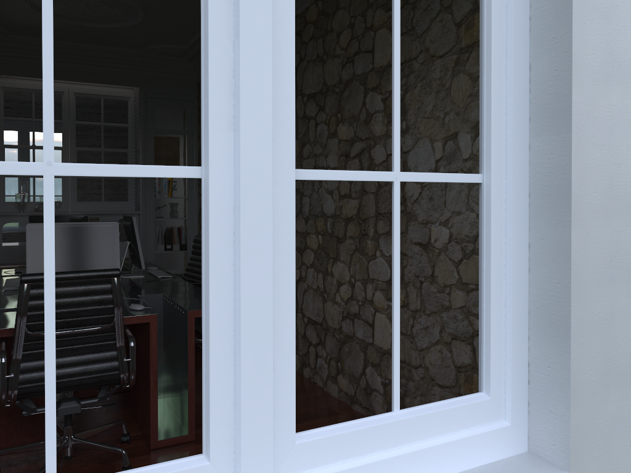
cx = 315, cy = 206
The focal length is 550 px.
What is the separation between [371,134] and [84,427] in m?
2.44

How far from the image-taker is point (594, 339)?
1.77m

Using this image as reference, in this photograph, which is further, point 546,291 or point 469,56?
point 469,56

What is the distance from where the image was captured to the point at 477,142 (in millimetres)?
2516

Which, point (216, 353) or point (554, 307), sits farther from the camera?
point (554, 307)

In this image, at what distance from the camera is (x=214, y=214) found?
1053mm

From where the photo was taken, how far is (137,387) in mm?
3269

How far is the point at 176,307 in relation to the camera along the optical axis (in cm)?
324

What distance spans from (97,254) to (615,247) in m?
2.62

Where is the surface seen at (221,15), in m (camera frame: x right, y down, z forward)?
(-0.18, -0.37, 1.06)

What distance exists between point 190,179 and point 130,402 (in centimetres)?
357

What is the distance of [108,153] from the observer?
658cm

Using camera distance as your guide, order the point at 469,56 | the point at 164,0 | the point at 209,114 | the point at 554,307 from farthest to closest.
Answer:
1. the point at 164,0
2. the point at 469,56
3. the point at 554,307
4. the point at 209,114

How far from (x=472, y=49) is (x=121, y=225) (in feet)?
16.3

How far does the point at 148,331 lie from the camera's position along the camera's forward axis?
2.95 m

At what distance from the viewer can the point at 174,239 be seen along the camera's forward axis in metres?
6.68

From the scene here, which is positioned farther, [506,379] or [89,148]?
[89,148]

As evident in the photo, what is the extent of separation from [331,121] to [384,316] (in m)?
1.37

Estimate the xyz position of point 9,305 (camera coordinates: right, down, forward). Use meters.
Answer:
(-1.78, 0.58, 3.18)

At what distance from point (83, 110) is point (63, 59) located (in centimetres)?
68

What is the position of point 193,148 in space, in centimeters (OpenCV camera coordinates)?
(-150, -71, 669)

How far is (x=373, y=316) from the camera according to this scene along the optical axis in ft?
10.8

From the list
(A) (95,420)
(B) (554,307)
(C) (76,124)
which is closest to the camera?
(B) (554,307)
